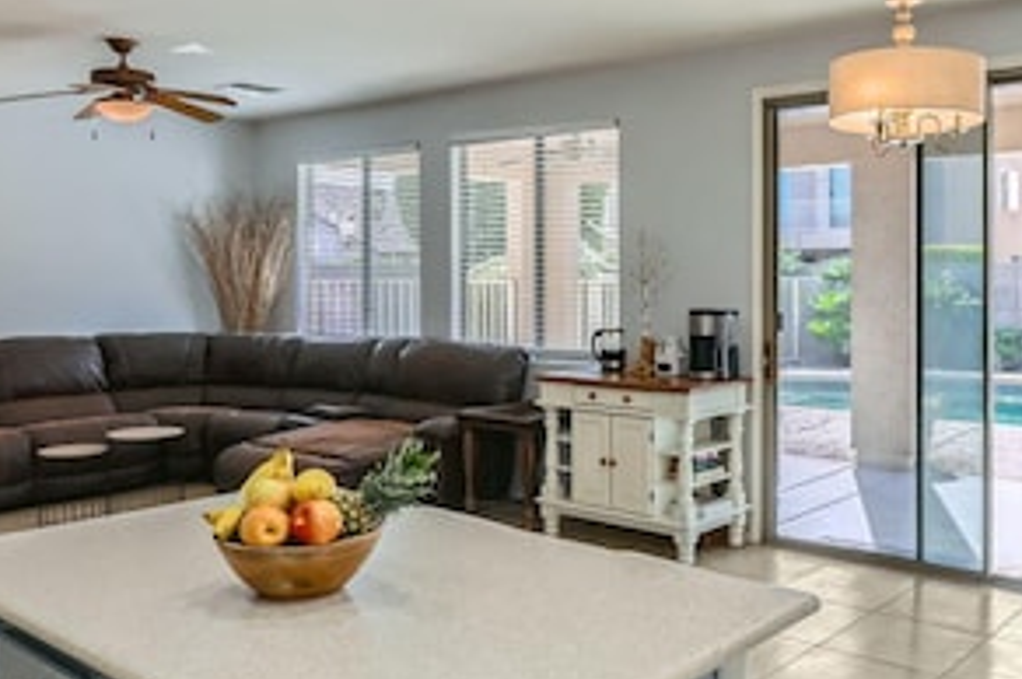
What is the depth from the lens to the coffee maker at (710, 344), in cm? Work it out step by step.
Opposite edges: (713, 308), (713, 379)
Actual size across the line of sight ≈ 36.3 cm
Apparent size = 379 − 308 = 71 px
Focal length ≈ 1030 px
Depth = focal length × actual size / apparent size = 1030 × 36.3 / 71 = 526.6 cm
